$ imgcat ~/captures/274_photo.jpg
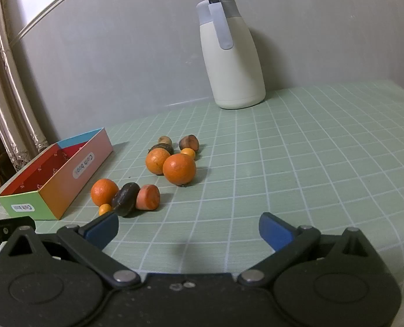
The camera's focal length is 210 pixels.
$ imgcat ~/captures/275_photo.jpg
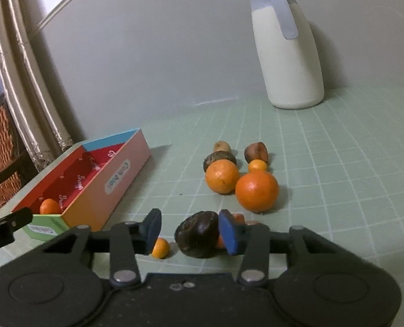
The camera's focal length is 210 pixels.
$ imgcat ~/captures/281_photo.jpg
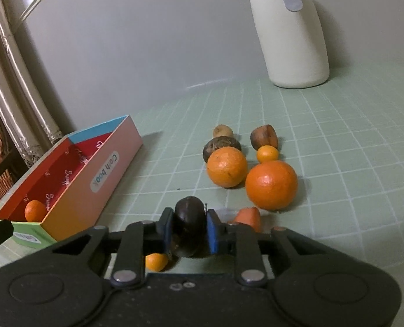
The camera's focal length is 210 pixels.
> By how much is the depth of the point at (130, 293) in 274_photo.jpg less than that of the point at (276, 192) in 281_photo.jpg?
0.101 m
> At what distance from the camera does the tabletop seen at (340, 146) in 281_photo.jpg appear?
0.203 m
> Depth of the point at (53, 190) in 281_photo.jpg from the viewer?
0.325 m
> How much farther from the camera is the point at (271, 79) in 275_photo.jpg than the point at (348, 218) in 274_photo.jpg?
0.234 m
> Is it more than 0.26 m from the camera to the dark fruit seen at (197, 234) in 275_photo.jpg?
no
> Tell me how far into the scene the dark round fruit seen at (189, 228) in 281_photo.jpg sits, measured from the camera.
0.120 m
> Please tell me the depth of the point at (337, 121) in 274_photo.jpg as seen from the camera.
0.320 m
